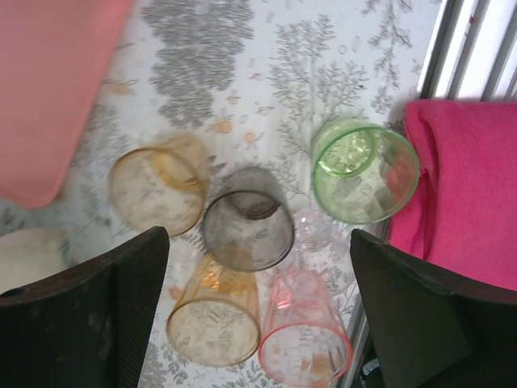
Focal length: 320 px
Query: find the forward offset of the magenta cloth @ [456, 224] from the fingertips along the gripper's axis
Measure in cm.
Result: 6.7 centimetres.
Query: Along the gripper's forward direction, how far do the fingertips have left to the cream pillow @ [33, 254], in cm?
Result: 4.7 centimetres.
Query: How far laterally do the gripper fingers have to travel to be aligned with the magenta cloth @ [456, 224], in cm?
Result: 16.3 centimetres to the right.
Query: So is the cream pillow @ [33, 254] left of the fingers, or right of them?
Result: Left.
